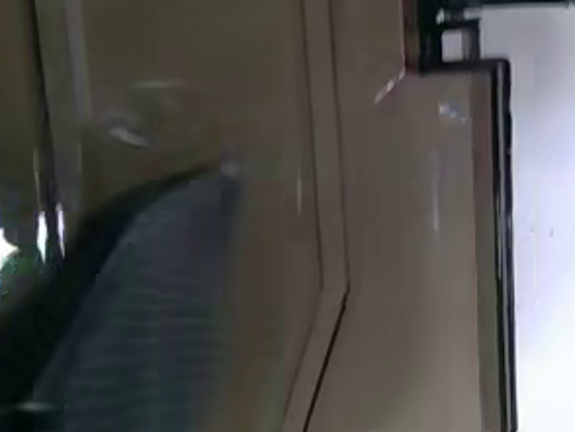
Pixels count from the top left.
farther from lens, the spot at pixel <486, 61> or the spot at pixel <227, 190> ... spot at pixel <486, 61>
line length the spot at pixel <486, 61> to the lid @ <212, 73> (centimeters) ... 4.7
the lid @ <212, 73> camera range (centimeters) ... 11.0
